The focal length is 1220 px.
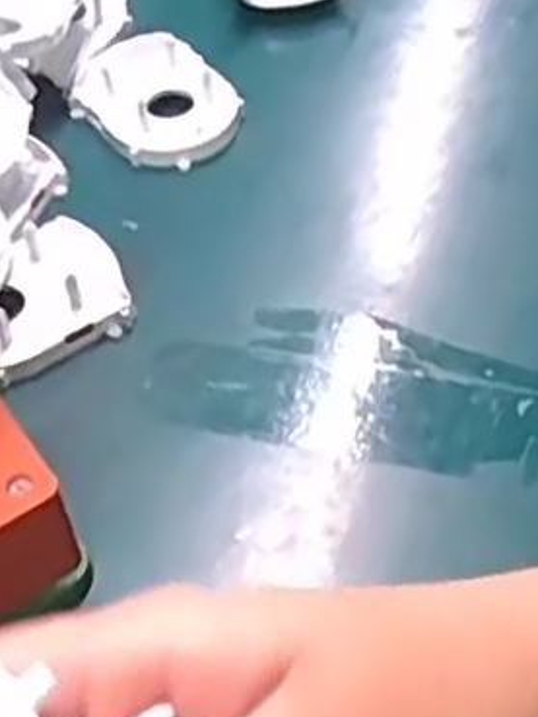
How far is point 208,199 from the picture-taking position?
21.68 inches

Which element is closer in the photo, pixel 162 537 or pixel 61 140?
pixel 162 537

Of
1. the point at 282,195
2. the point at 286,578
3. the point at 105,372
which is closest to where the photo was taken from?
the point at 286,578

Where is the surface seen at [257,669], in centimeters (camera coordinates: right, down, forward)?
(-0.2, 5.2, 20.5)

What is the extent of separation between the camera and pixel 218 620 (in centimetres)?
21.2

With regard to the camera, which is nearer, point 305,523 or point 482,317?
point 305,523

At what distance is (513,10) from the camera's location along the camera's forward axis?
0.624 metres

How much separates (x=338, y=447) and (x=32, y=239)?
0.533 ft

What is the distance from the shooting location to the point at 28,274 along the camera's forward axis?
51.3cm

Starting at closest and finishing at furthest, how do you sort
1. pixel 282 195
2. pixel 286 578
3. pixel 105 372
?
pixel 286 578, pixel 105 372, pixel 282 195

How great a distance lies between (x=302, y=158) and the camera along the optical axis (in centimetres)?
56.5

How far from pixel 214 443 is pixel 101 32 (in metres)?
0.258

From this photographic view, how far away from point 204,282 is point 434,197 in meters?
0.110

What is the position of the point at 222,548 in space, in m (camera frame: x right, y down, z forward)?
(-0.017, 0.067, 0.435)

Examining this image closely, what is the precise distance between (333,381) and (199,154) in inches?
5.84

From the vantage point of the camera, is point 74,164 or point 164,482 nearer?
point 164,482

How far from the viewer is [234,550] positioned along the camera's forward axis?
1.420 ft

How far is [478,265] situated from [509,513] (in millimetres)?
125

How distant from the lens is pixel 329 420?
462 mm

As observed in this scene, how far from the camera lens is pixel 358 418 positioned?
46.1 cm

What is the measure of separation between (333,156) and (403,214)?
50mm

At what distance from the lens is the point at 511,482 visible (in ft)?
1.461

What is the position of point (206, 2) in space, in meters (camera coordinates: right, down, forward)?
(-0.033, -0.189, 0.643)
